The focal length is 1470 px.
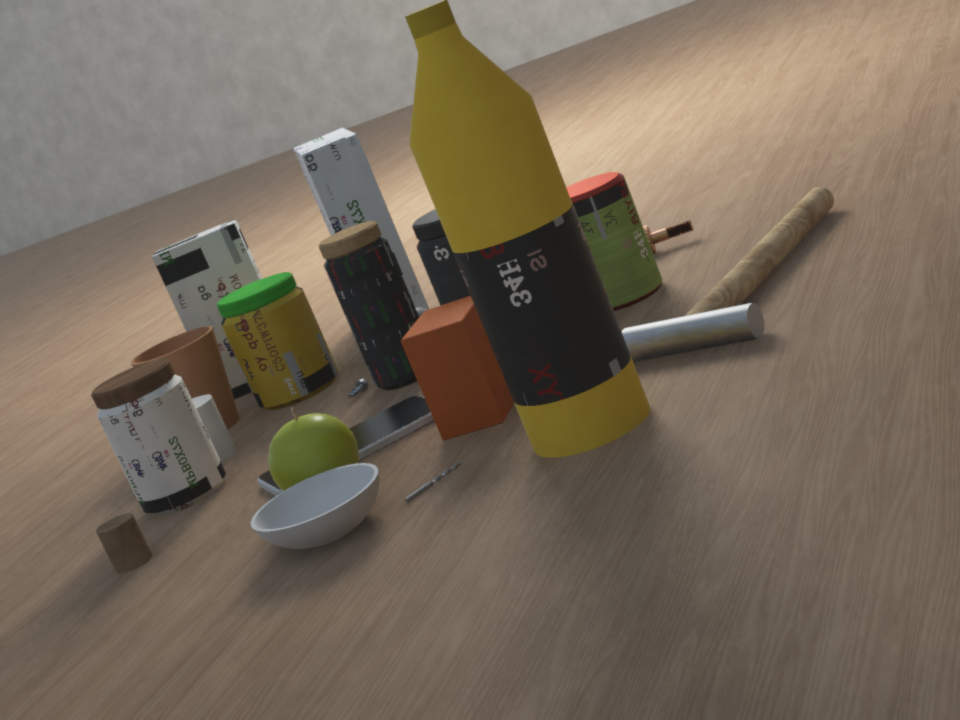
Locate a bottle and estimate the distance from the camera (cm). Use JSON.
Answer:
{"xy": [519, 245], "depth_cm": 96.2}

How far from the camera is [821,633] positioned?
660 millimetres

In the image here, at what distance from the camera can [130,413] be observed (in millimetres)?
1217

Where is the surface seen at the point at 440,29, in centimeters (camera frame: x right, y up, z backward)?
(-2.6, 21.4, -95.4)

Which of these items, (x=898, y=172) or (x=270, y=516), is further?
(x=898, y=172)

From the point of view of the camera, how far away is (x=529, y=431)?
1023 mm

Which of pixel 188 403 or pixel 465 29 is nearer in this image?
pixel 188 403

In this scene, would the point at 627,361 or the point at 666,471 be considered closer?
the point at 666,471

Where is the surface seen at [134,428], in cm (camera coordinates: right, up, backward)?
(-28.7, -5.7, -122.1)

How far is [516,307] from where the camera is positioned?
0.975m

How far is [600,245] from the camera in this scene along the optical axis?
4.231ft

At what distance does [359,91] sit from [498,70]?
3.556 m

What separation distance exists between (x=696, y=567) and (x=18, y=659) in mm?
532

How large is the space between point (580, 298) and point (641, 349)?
16.2cm

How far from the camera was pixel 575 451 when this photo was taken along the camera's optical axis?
1002mm

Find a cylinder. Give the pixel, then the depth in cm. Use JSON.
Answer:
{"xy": [124, 543], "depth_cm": 113.6}

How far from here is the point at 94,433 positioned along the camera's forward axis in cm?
168.3

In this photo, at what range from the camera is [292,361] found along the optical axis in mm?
1429

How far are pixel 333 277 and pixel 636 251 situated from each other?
27.2 centimetres
